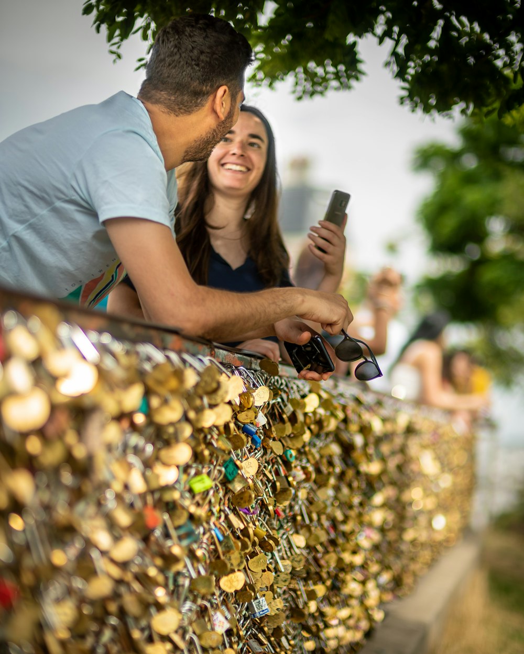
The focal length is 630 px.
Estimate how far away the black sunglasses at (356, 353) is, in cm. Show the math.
Edge pixels: (341, 330), (382, 374)
Real span: about 18.9 cm
Span in pixels = sqrt((382 - 341)^2 + (374 - 330)^2) = 60 px
Depth = focal length * real span / span in pixels = 630 * 18.9 / 60 = 198.4 cm
